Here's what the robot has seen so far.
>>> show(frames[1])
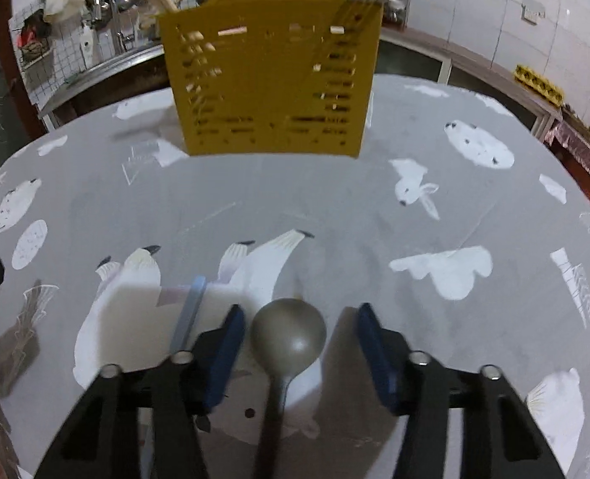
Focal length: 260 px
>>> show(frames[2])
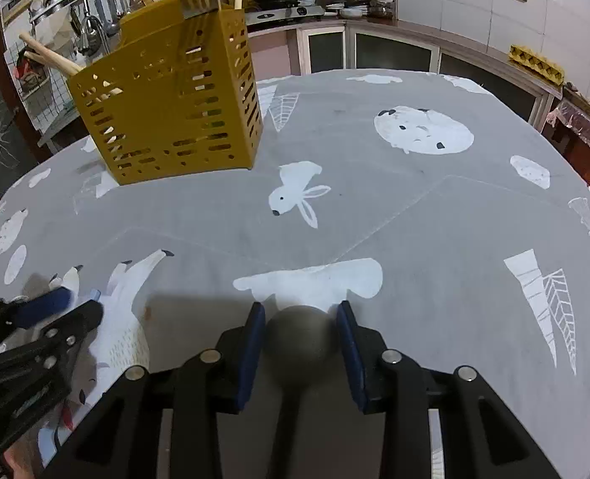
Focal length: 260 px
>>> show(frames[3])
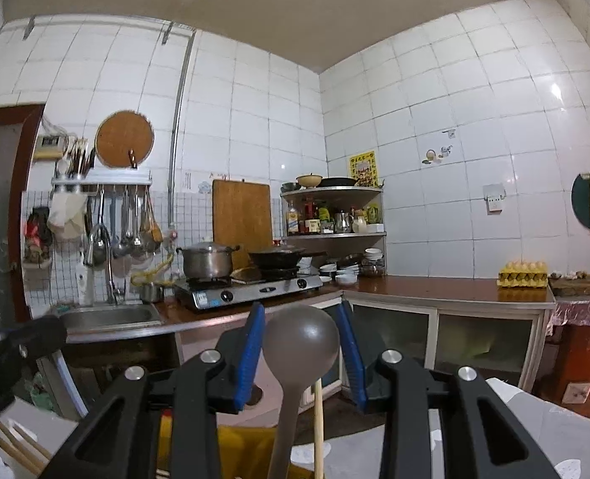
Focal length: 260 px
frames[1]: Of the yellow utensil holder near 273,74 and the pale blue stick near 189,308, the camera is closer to the pale blue stick.
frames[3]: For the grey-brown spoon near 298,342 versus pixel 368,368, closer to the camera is pixel 368,368.
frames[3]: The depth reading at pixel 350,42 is 176.7 cm.
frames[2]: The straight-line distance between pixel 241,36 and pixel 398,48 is 118.5 cm.
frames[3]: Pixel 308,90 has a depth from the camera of 216.0 cm.
